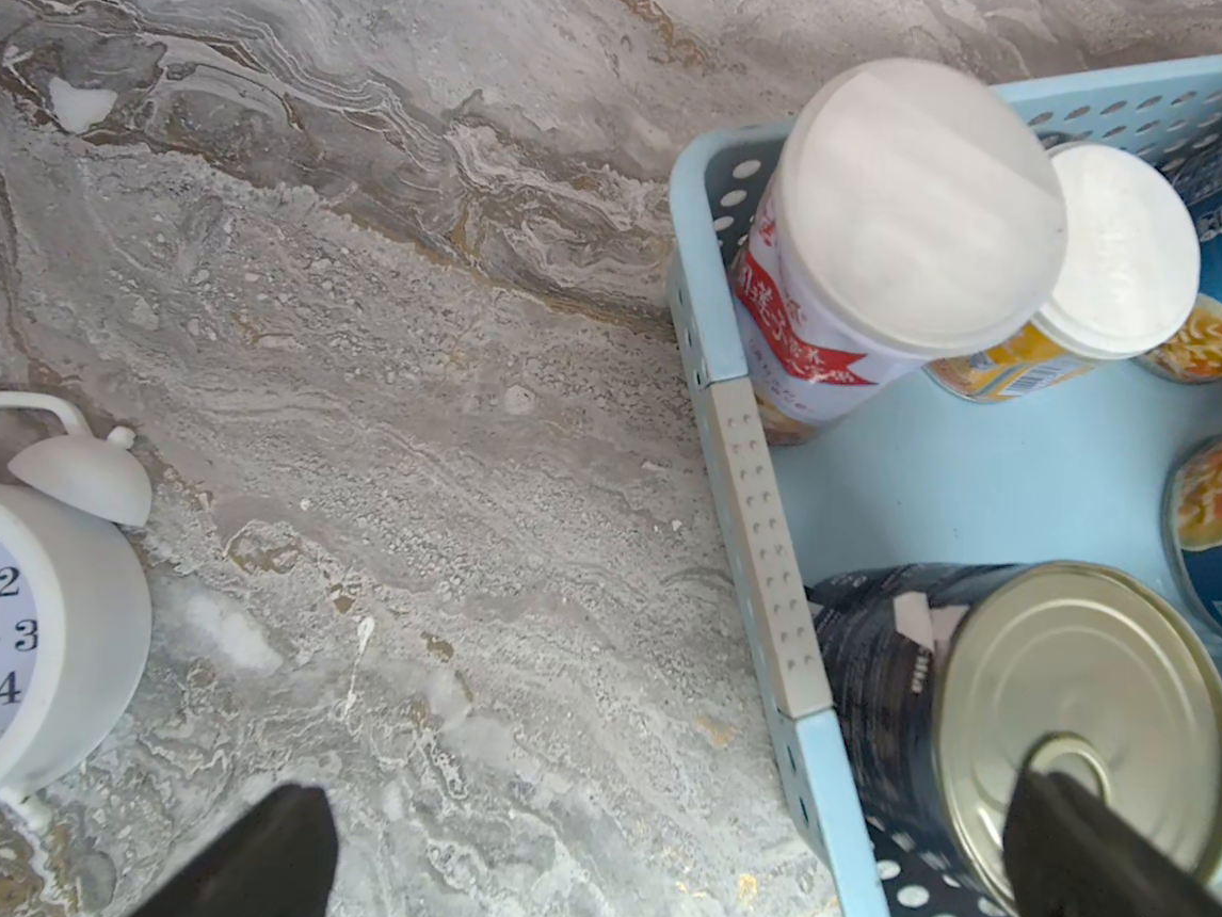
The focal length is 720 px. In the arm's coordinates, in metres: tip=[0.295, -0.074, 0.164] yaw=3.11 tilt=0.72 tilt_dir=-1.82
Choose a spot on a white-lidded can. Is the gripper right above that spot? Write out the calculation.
White-lidded can: pixel (898, 259)
Going straight down, the gripper lands at: (589, 662)
Offset right in the picture ≈ 0.054 m
Offset up in the picture ≈ 0.087 m
Picture right, in the arm's axes = (cos(yaw), sin(yaw)) = (cos(3.11), sin(3.11)) = (-1.000, 0.032)
Picture up, in the arm's axes = (-sin(yaw), cos(yaw)) = (-0.032, -1.000)
Move = offset right × picture right + offset up × picture up = 0.054 × (-1.000, 0.032) + 0.087 × (-0.032, -1.000) = (-0.057, -0.085) m
Goal = tip + move = (0.295, -0.074) + (-0.057, -0.085) = (0.238, -0.159) m
Distance to move = √((-0.057)² + (-0.085)²) = 0.102 m
Lined up (within 0.02 m)? 0.102 ≥ 0.02, so no
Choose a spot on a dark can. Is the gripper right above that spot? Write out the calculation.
Dark can: pixel (991, 668)
Going straight down, the gripper lands at: (589, 662)
Offset right in the picture ≈ 0.078 m
Offset up in the picture ≈ 0.008 m
Picture right, in the arm's axes = (cos(yaw), sin(yaw)) = (cos(3.11), sin(3.11)) = (-1.000, 0.032)
Picture up, in the arm's axes = (-sin(yaw), cos(yaw)) = (-0.032, -1.000)
Move = offset right × picture right + offset up × picture up = 0.078 × (-1.000, 0.032) + 0.008 × (-0.032, -1.000) = (-0.078, -0.006) m
Goal = tip + move = (0.295, -0.074) + (-0.078, -0.006) = (0.217, -0.080) m
Distance to move = √((-0.078)² + (-0.006)²) = 0.078 m
Lined up (within 0.02 m)? 0.078 ≥ 0.02, so no
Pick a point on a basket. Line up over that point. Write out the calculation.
Basket: pixel (1026, 481)
Going straight down, the gripper lands at: (589, 662)
Offset right in the picture ≈ 0.168 m
Offset up in the picture ≈ 0.059 m
Picture right, in the arm's axes = (cos(yaw), sin(yaw)) = (cos(3.11), sin(3.11)) = (-1.000, 0.032)
Picture up, in the arm's axes = (-sin(yaw), cos(yaw)) = (-0.032, -1.000)
Move = offset right × picture right + offset up × picture up = 0.168 × (-1.000, 0.032) + 0.059 × (-0.032, -1.000) = (-0.170, -0.054) m
Goal = tip + move = (0.295, -0.074) + (-0.170, -0.054) = (0.125, -0.128) m
Distance to move = √((-0.170)² + (-0.054)²) = 0.178 m
Lined up already (within 0.02 m)? 0.178 ≥ 0.02, so no
